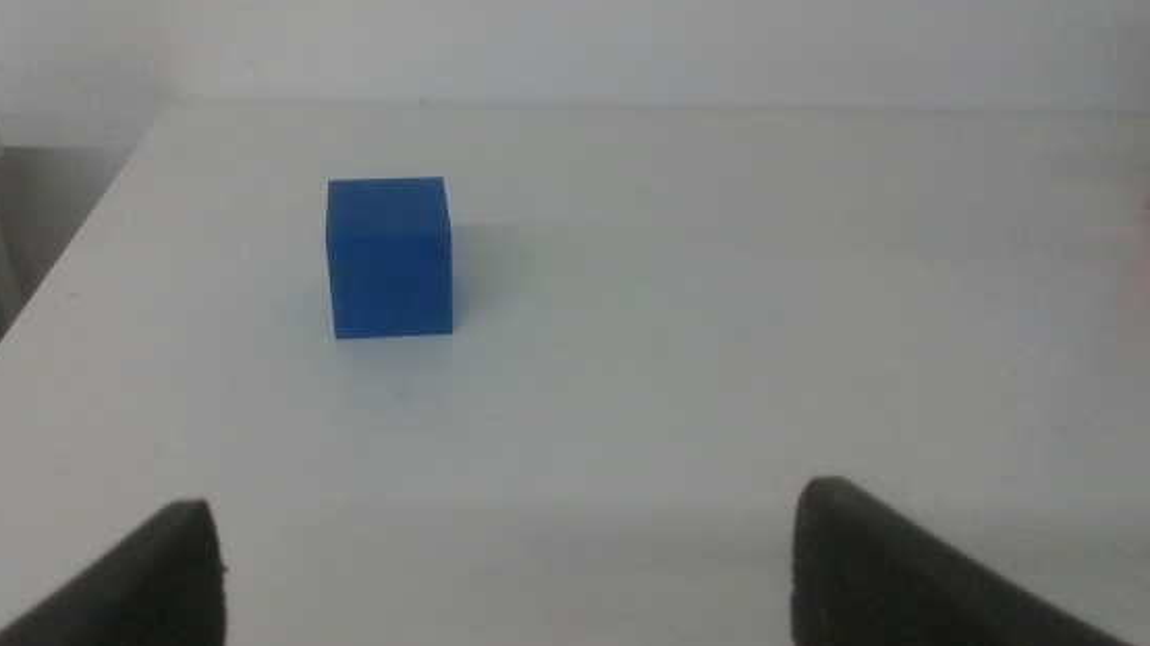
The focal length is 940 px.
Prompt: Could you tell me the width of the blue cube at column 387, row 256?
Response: 0.049 metres.

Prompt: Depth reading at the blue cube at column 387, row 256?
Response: 0.378 metres.

